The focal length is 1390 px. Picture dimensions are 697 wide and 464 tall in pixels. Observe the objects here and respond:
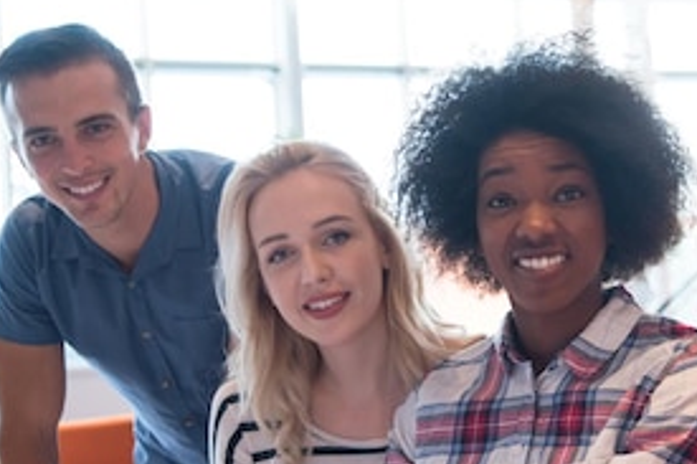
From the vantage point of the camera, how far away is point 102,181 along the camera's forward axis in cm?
234

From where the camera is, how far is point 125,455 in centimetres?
340

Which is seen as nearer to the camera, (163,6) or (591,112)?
(591,112)

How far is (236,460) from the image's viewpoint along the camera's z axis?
1845mm

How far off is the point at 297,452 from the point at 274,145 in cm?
43

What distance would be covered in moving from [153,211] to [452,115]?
2.89 ft

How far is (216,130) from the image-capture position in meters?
9.93

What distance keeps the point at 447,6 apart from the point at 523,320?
362 inches

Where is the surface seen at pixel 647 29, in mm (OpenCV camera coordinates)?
(2444, -1662, 11293)

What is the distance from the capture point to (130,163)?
239 cm

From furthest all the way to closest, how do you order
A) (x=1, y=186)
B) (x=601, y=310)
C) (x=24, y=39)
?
(x=1, y=186)
(x=24, y=39)
(x=601, y=310)

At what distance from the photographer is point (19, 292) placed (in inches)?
99.6

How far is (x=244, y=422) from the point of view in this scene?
1.85 metres

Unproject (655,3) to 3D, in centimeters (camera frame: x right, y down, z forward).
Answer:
(245, -183, 1106)

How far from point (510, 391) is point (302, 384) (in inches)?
13.9

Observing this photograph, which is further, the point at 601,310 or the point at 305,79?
the point at 305,79

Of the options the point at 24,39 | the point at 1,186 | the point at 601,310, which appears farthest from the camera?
the point at 1,186

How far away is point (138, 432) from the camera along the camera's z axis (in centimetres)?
276

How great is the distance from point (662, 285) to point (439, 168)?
9.84 metres

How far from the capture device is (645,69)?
1868 mm

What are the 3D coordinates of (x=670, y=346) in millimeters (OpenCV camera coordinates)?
(363, 128, 1543)

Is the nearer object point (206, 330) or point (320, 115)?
point (206, 330)

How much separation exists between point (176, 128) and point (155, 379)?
293 inches
